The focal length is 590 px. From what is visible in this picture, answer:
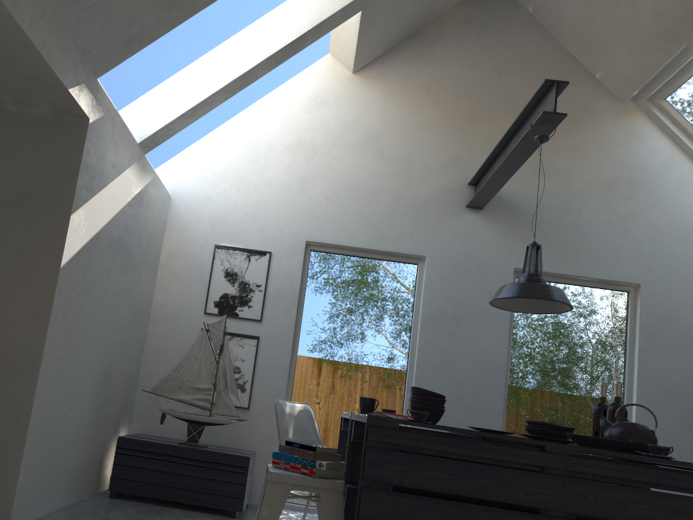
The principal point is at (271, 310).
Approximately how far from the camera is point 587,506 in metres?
2.23

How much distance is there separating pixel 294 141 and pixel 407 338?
1886mm

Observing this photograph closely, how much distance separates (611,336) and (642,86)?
200 centimetres

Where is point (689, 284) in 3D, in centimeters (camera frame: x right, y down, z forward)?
(326, -20, 464)

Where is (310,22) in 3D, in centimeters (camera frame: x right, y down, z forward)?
(27, -198, 407)

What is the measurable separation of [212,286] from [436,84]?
2560 millimetres

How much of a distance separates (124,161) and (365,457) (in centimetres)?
248

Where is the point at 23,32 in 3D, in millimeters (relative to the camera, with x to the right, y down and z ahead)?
(-1016, -1142, 2435)

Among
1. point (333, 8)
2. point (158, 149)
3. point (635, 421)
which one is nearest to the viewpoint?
point (333, 8)

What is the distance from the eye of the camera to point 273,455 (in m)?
2.71

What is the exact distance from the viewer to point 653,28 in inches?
166

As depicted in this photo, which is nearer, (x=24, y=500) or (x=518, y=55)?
(x=24, y=500)

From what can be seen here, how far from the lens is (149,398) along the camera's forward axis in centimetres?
470

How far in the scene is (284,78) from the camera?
12926 mm

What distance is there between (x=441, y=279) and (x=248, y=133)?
201 cm

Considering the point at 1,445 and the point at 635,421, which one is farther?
the point at 635,421

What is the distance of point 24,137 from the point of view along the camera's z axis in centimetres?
316

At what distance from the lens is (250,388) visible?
15.3ft

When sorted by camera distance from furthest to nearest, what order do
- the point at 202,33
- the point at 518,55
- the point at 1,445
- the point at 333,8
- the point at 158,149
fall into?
the point at 158,149 > the point at 202,33 > the point at 518,55 > the point at 333,8 > the point at 1,445

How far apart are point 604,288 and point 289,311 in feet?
8.32

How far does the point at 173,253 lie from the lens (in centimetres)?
489

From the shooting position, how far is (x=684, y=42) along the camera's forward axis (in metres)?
4.11

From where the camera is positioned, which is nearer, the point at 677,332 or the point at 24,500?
the point at 24,500
